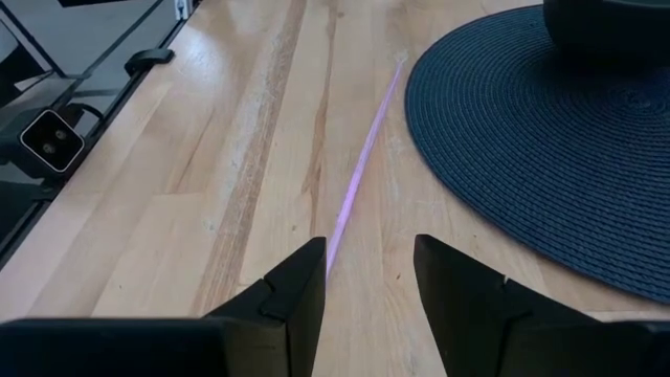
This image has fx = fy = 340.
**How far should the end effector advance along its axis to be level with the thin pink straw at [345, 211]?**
~131 mm

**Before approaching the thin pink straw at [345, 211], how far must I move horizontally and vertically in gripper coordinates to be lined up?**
left by 3 mm, then down by 46 mm

